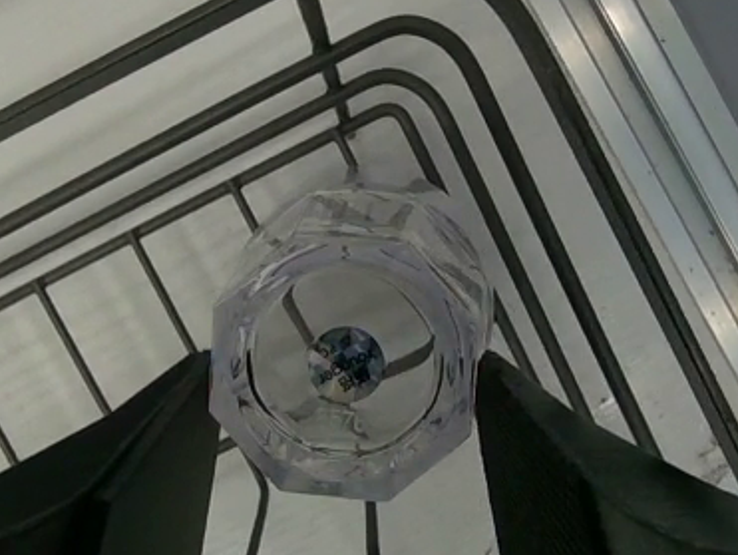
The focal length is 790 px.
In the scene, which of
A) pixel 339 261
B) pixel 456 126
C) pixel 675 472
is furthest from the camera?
pixel 456 126

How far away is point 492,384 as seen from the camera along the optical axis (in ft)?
0.418

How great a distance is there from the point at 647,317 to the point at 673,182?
4.0 cm

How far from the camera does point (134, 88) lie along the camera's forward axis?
22.0cm

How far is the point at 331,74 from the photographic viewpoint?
0.697 ft

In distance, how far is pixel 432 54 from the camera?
0.217m

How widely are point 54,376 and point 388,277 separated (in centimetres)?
14.7

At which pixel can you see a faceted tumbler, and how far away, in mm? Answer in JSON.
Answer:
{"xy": [337, 319], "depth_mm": 137}

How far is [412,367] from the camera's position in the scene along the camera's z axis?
140mm

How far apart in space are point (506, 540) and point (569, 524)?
3.5cm

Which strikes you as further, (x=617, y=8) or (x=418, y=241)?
(x=617, y=8)

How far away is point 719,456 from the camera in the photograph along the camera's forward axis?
0.780ft

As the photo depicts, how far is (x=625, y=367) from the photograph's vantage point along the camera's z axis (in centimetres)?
23.3

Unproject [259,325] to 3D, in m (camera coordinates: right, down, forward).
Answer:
(-0.019, 0.008, 0.135)

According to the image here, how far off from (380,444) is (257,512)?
0.387ft

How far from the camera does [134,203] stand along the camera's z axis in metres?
0.223

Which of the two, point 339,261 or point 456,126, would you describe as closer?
point 339,261

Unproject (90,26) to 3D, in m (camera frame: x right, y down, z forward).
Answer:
(-0.079, -0.071, 0.217)
